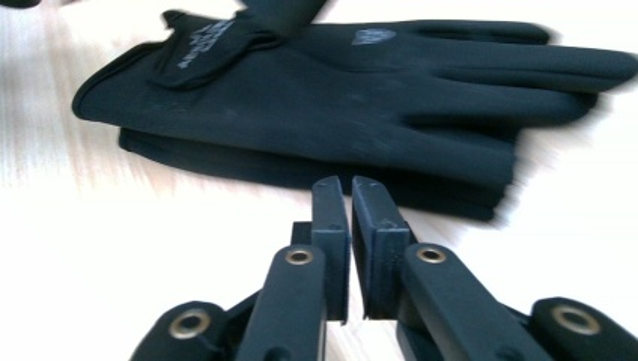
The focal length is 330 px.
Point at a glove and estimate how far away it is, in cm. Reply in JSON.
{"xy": [407, 98], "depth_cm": 12.7}
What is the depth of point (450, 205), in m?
0.125
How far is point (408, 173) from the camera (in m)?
0.127
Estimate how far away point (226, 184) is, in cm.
14.9
